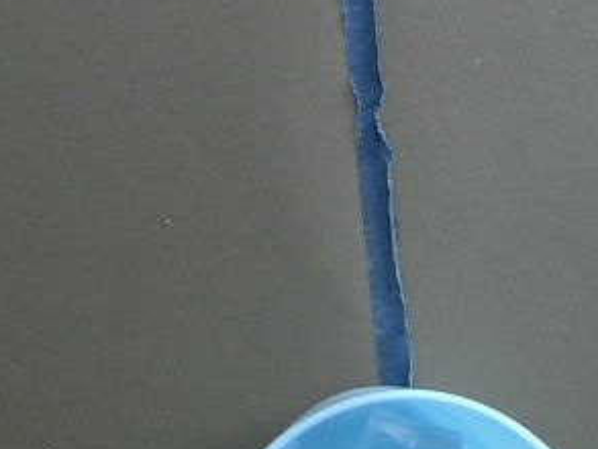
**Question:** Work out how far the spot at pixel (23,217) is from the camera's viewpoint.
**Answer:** Close to 267mm.

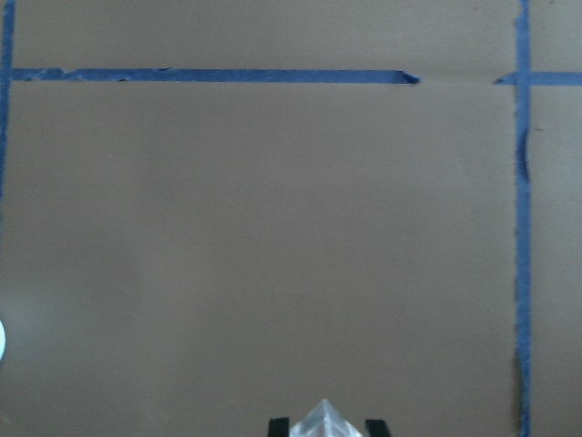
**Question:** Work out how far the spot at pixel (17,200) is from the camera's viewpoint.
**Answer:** Close to 325mm.

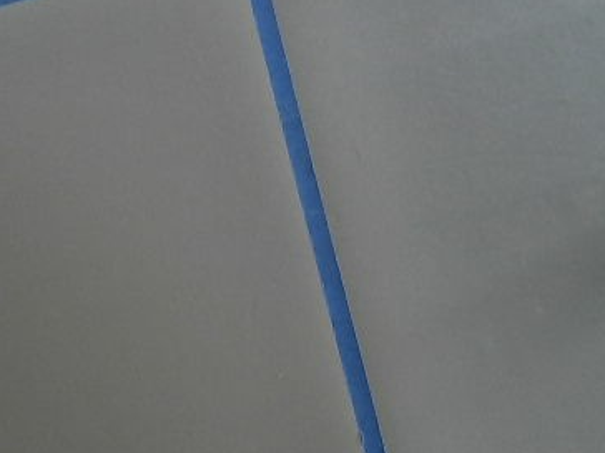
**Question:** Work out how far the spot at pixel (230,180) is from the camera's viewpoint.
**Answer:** Close to 376mm.

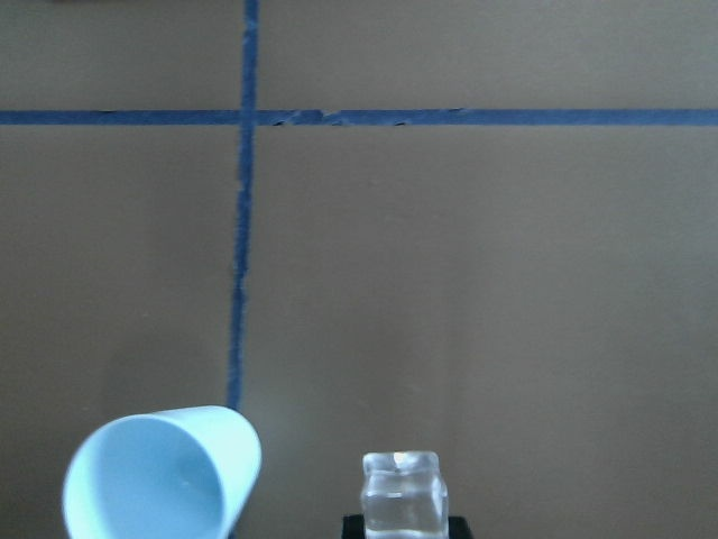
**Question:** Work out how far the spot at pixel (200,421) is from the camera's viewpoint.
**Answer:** Close to 254mm.

